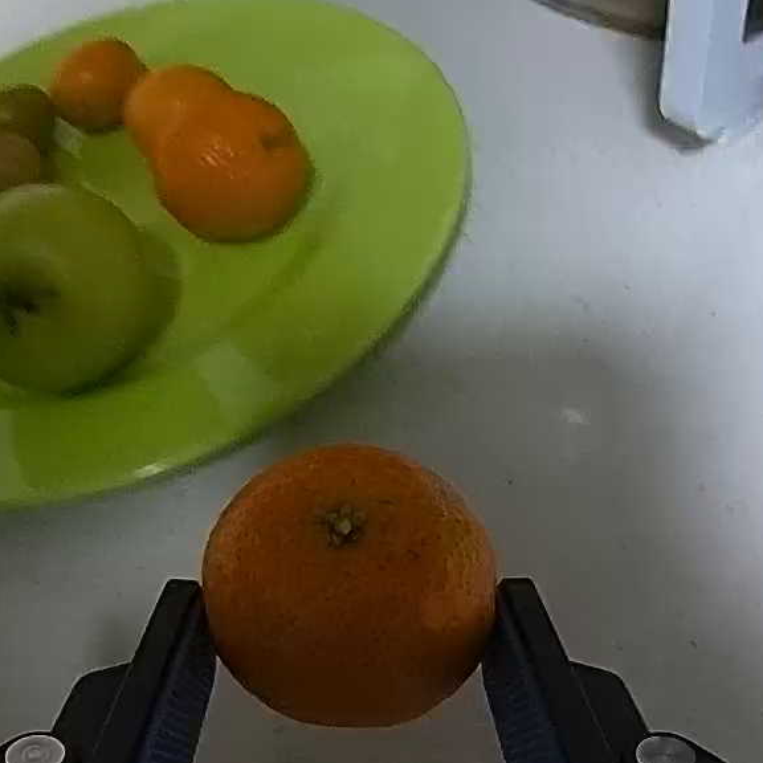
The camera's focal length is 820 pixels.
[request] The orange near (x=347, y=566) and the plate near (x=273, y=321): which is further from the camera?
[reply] The plate
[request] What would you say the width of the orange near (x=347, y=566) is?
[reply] Around 0.040 m
